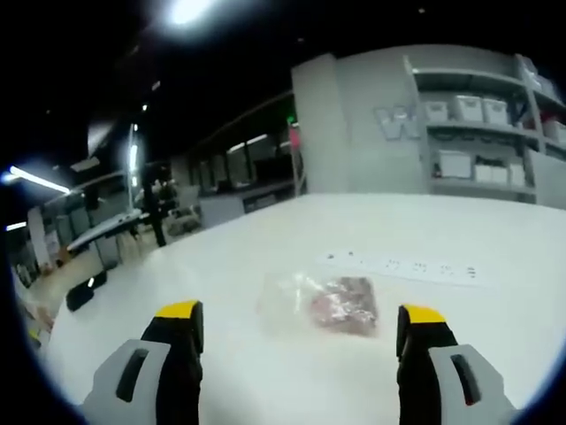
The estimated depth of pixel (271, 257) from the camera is 36 centimeters.
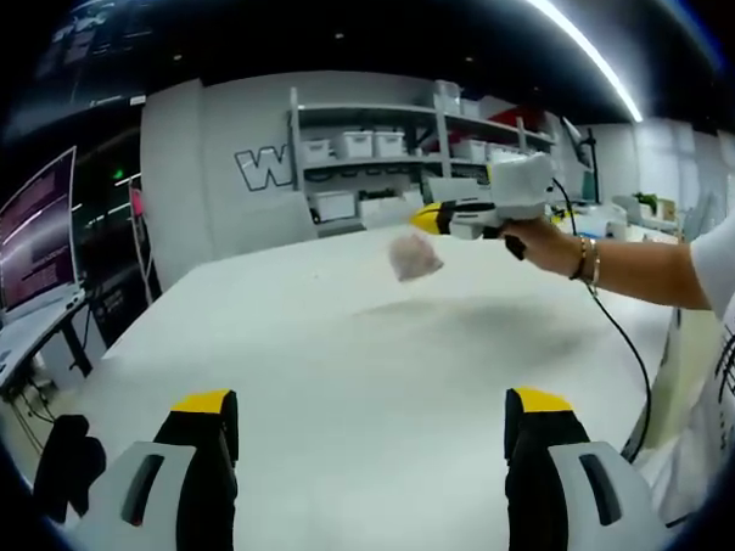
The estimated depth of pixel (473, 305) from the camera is 38 centimeters.
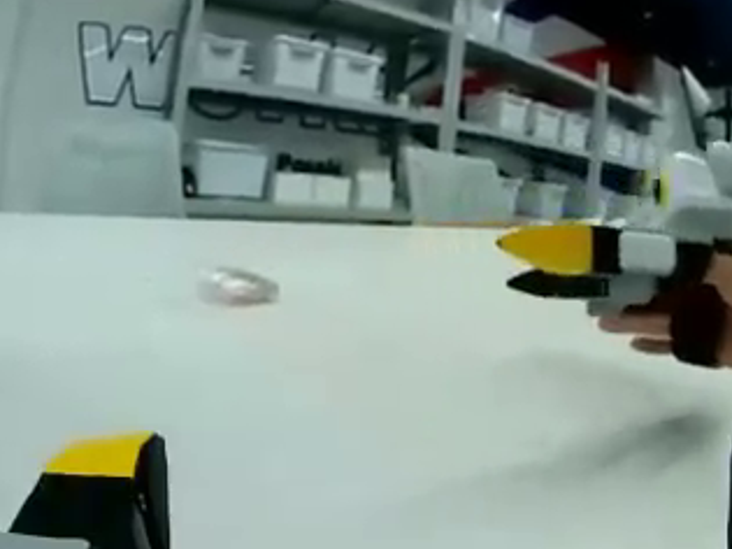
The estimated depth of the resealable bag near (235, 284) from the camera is 50 centimeters.
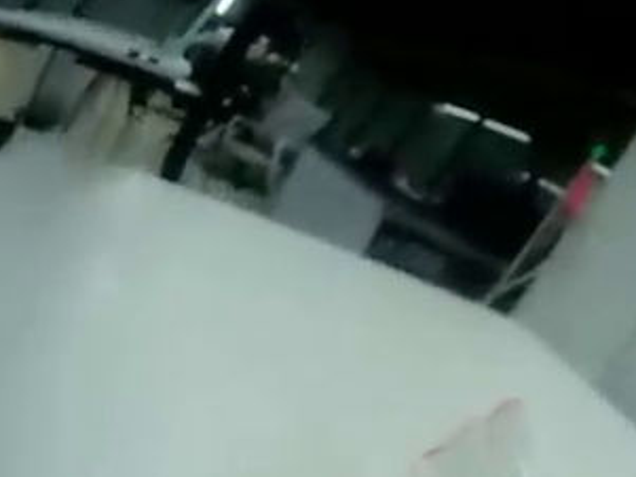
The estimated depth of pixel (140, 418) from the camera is 20 centimeters.
